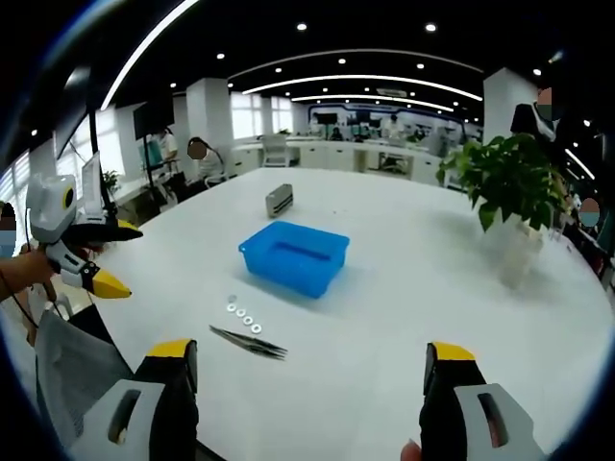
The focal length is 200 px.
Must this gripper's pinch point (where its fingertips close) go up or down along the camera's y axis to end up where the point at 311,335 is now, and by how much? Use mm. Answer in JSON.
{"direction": "down", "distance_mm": 60}

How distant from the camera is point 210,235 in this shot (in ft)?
1.61

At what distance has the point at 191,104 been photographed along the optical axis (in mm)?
2816

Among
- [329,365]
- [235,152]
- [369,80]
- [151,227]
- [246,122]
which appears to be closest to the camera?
[329,365]

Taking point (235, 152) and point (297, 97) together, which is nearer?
point (235, 152)

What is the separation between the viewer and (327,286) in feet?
0.99

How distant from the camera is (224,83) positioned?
292.3 centimetres

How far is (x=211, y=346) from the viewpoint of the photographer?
0.759ft

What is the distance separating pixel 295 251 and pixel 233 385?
0.28 m

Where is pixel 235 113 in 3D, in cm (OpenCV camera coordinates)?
(-198.3, -351.2, 430.1)

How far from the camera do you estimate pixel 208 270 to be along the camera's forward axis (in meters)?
0.37

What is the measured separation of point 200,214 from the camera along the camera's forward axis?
2.031ft

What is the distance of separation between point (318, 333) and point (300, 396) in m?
0.09

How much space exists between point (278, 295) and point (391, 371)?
20.6 centimetres

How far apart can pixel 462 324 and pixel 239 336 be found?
0.34 m

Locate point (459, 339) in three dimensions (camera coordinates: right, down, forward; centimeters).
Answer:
(22.2, 14.0, 21.5)

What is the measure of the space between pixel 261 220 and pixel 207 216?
0.21m

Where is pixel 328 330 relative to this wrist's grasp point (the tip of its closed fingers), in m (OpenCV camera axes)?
(0.020, 0.055, 0.133)

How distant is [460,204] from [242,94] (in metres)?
5.90

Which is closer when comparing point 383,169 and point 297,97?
point 383,169

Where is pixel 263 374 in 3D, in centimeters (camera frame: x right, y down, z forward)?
(-5.6, 15.5, 20.4)

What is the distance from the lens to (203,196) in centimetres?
79.3

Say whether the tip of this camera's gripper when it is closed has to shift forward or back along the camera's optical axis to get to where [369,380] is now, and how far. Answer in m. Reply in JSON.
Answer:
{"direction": "forward", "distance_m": 0.066}

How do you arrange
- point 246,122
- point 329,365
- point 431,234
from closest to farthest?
point 329,365, point 431,234, point 246,122

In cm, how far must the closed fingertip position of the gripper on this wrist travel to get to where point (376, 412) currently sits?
14.2

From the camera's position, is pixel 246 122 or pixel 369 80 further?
pixel 246 122

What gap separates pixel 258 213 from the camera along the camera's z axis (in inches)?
23.19
